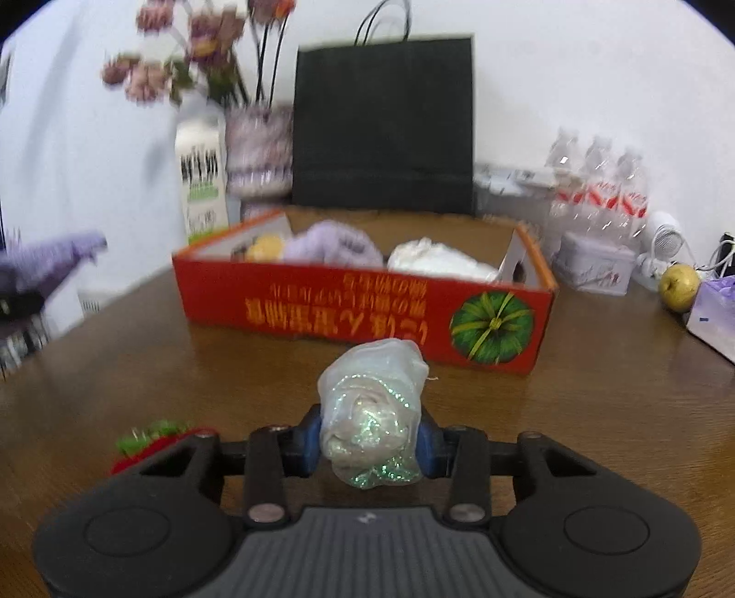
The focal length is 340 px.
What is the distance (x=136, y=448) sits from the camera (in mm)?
120

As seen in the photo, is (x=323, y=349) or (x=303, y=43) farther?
(x=303, y=43)

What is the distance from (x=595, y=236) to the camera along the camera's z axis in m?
0.420

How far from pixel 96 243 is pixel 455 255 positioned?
10.75 inches

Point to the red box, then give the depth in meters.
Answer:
[363,308], 0.245 meters

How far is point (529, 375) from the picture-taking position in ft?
0.775

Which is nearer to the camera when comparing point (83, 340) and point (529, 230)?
point (83, 340)

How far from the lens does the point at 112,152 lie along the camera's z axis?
0.604 metres

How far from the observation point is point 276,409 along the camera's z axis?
0.688 feet

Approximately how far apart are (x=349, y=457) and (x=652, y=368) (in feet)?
0.967

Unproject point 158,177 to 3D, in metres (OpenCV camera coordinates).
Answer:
(-0.482, -0.353, 0.616)

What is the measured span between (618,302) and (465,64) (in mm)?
358

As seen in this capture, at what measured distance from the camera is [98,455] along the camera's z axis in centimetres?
15.9

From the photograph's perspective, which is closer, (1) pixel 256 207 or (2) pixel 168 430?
(2) pixel 168 430

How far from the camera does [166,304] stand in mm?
356

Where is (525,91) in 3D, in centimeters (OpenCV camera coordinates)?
(24.6, -37.6, 39.6)

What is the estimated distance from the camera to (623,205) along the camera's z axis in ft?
1.290

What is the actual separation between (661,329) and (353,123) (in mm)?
472
